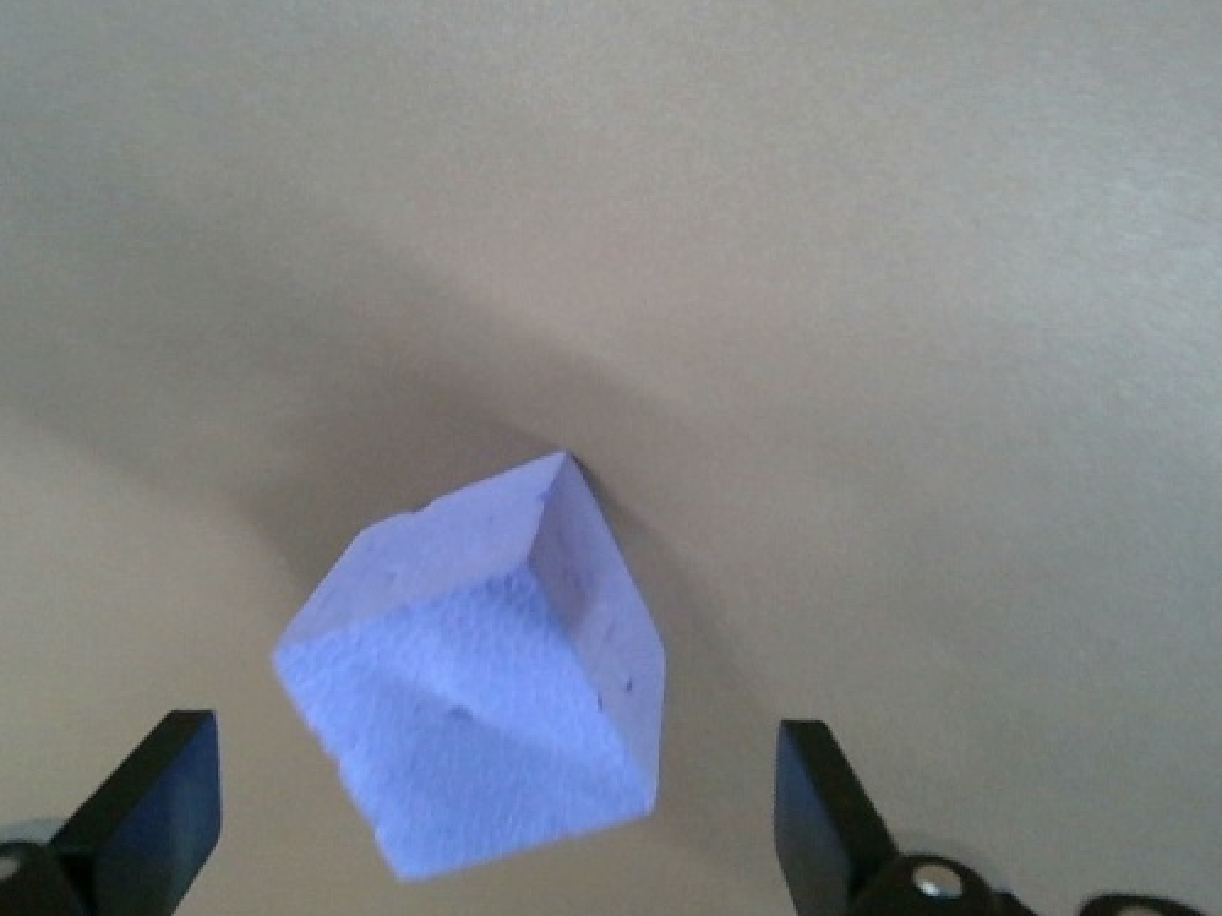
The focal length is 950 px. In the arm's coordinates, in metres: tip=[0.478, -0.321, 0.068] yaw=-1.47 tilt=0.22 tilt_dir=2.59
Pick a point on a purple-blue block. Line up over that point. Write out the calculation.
Purple-blue block: at (471, 660)
Going straight down, the gripper lands at: (517, 708)
Offset right in the picture ≈ -0.008 m
Offset up in the picture ≈ 0.010 m
Picture right, in the arm's axes = (cos(yaw), sin(yaw)) = (cos(-1.47), sin(-1.47)) = (0.101, -0.995)
Picture up, in the arm's axes = (-sin(yaw), cos(yaw)) = (0.995, 0.101)
Move = offset right × picture right + offset up × picture up = -0.008 × (0.101, -0.995) + 0.010 × (0.995, 0.101) = (0.009, 0.009) m
New position = tip + move = (0.478, -0.321) + (0.009, 0.009) = (0.487, -0.312) m
Distance to move = √(0.009² + 0.009²) = 0.013 m
Lined up before moving (within 0.02 m)? 0.013 < 0.02, so yes
